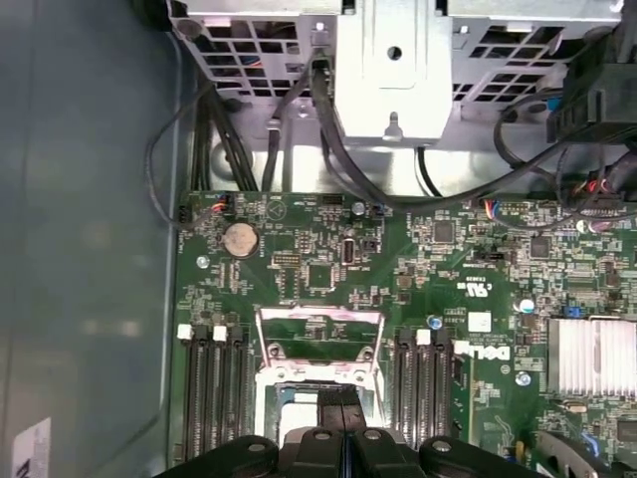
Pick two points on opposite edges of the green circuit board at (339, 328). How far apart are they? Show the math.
Physical size ≈ 21.9 cm
Opposite edges: (175, 327), (548, 330)
Size in the image = √((548 − 175)² + (330 − 327)²) = 373 px
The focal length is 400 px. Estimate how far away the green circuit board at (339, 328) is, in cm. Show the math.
Distance = focal length × physical size / size in the image = 400 × 21.9 / 373 = 23.5 cm
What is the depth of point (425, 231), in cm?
24.0
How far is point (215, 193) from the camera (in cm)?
24.6
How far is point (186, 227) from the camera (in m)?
0.23
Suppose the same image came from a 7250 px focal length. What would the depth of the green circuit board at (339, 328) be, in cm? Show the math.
Distance = focal length × physical size / size in the image = 7250 × 21.9 / 373 = 425.7 cm
